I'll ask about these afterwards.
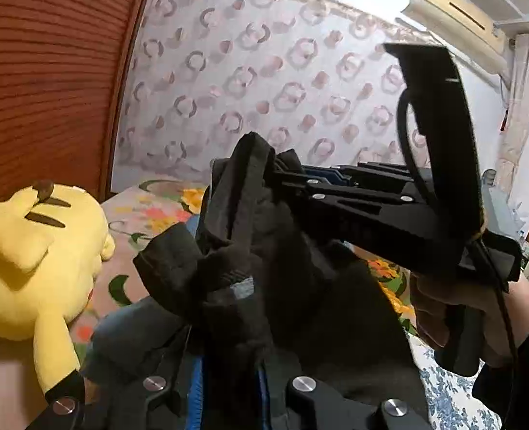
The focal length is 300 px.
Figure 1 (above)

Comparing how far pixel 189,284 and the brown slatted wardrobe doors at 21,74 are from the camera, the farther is the brown slatted wardrobe doors at 21,74.
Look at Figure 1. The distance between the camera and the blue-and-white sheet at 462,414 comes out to 26.4 centimetres.
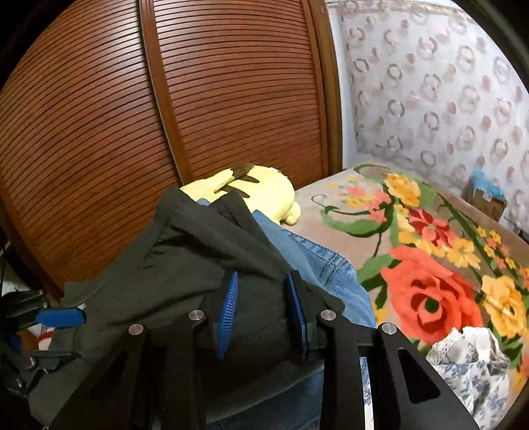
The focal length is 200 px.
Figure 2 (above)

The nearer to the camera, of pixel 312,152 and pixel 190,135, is pixel 190,135.
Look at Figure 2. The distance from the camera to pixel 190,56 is 54.1 centimetres.
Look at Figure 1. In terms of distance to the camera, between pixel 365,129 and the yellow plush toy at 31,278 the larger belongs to pixel 365,129.
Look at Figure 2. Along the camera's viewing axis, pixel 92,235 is 61.8 centimetres out.
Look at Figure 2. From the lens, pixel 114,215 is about 65.2 centimetres away.
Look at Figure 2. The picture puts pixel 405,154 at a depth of 124.4 centimetres.
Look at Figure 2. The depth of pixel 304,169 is 112.9 centimetres.
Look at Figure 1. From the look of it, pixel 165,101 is 180.7 centimetres from the camera.
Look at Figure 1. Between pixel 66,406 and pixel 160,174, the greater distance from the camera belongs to pixel 160,174.
